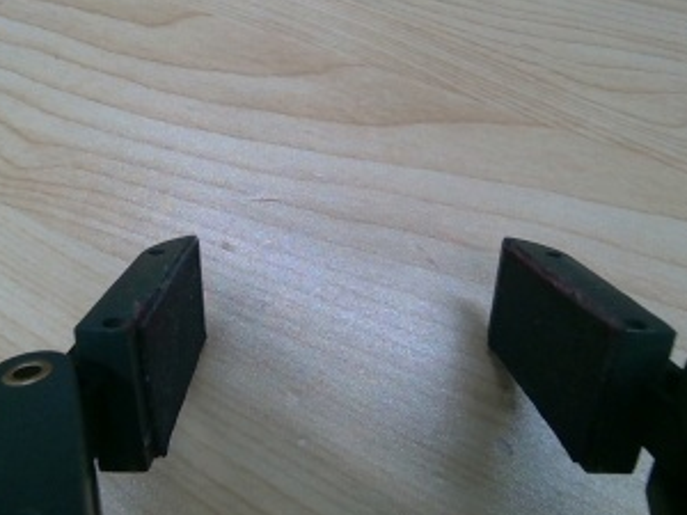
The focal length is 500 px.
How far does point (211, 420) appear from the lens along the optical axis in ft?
0.321

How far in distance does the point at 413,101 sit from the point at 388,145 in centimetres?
1.8

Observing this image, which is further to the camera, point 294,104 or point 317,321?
point 294,104

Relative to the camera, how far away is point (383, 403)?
102mm

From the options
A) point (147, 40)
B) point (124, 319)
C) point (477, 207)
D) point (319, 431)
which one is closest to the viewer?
point (124, 319)

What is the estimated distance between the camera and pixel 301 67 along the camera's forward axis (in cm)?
14.7

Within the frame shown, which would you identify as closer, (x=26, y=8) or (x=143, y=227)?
(x=143, y=227)

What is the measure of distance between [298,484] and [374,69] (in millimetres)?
114

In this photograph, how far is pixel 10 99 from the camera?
134 millimetres

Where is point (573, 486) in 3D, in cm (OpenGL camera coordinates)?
(4.4, -4.4, -9.8)

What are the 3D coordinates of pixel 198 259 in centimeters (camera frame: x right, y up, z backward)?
(-2.7, 0.0, -9.0)

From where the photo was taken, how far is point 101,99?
5.35 inches

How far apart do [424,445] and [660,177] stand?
3.80 inches

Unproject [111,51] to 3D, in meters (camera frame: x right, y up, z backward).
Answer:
(-0.070, 0.062, -0.145)

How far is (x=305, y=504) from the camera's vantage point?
9.2 centimetres

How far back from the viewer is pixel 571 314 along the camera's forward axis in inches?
2.92

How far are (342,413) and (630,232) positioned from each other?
0.277ft

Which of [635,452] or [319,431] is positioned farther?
[319,431]

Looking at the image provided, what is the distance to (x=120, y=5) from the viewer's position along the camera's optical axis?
15.6 centimetres

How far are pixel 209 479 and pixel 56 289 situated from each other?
0.055m

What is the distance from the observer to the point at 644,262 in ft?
0.405

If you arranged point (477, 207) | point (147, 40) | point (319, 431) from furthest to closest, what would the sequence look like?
point (147, 40)
point (477, 207)
point (319, 431)

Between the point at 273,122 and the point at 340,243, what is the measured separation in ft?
0.138
